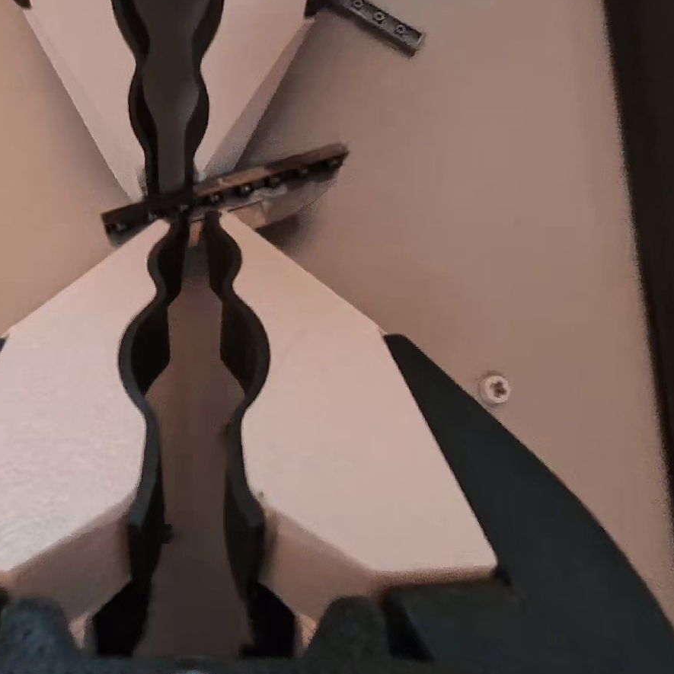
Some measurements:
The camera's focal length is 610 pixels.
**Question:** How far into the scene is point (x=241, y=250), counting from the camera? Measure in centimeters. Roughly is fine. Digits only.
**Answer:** 11

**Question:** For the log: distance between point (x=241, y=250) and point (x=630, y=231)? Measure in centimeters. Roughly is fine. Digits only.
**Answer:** 14

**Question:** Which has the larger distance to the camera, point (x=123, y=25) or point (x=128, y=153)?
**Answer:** point (x=128, y=153)

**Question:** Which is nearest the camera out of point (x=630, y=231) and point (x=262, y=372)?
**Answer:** point (x=262, y=372)

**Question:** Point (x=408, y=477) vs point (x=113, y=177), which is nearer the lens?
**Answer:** point (x=408, y=477)

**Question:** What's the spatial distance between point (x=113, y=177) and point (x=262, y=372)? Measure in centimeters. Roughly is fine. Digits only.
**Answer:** 11

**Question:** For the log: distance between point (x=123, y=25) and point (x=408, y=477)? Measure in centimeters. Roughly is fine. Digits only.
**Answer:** 11

